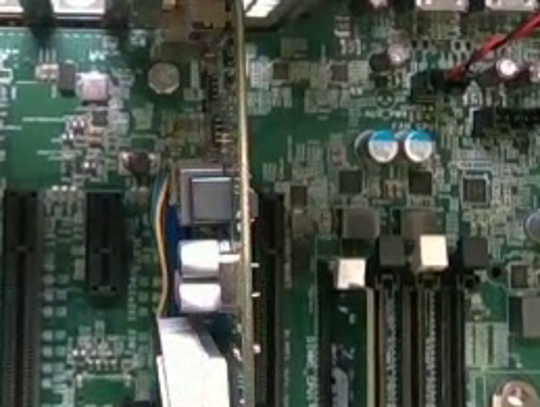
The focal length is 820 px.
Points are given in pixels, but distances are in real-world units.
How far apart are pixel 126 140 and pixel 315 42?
0.057 m

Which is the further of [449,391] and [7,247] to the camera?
[449,391]

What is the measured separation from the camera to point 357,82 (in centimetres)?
22.3

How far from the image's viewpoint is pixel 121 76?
0.691ft

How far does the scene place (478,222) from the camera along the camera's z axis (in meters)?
0.230

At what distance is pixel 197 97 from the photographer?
0.215 meters

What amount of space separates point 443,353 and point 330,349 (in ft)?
0.095

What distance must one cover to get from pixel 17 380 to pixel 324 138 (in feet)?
0.331

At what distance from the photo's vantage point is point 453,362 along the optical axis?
0.227m

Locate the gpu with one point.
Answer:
(219, 238)

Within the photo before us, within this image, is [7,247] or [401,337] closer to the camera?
[7,247]

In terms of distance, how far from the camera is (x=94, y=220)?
206 millimetres

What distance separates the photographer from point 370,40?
0.733 ft

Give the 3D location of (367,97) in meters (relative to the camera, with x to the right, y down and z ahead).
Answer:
(0.025, -0.029, 0.224)

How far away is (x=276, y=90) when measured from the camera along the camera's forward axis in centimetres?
21.9

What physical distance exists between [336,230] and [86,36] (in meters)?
0.083

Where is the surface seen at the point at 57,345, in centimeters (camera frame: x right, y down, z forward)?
(-5.4, 3.6, 20.8)
